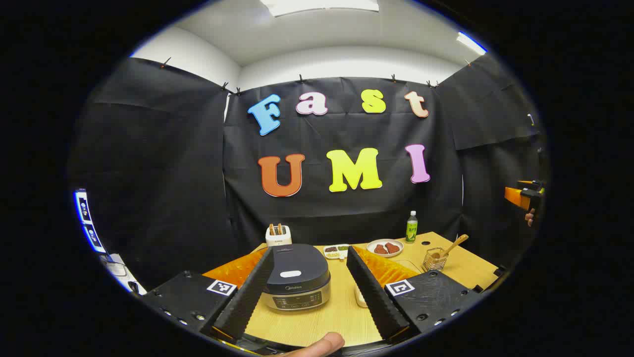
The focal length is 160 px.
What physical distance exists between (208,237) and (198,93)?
109.5cm

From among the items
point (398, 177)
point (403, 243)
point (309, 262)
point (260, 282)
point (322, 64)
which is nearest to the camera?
point (260, 282)

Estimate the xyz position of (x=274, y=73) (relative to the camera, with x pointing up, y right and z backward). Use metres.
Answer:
(1.366, -0.470, -1.330)

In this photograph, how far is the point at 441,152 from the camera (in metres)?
0.833

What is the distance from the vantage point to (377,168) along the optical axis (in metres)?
0.933

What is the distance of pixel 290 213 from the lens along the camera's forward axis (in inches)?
37.56

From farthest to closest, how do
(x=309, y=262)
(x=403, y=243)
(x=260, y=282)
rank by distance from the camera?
(x=403, y=243) > (x=309, y=262) > (x=260, y=282)

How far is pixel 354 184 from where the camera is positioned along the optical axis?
94.1 centimetres

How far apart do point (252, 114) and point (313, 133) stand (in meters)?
0.507

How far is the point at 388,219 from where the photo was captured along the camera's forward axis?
3.023 ft

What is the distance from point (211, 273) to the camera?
0.242 feet

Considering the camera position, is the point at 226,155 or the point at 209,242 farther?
the point at 226,155

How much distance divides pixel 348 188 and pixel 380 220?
32.3cm

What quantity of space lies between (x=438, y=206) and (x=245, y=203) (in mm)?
1325

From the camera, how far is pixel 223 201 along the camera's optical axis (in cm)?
93.9

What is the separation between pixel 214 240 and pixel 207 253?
0.117 m

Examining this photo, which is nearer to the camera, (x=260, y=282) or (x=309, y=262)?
(x=260, y=282)

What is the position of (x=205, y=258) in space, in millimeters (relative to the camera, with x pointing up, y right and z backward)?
(-551, -691, -693)

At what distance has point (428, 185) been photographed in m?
0.876

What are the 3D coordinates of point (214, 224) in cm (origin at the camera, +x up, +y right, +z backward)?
(-32.1, -65.6, -83.4)

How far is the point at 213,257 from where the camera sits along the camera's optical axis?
75.0 centimetres

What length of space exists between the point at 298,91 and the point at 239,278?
1246 mm

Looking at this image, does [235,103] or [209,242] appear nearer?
[209,242]
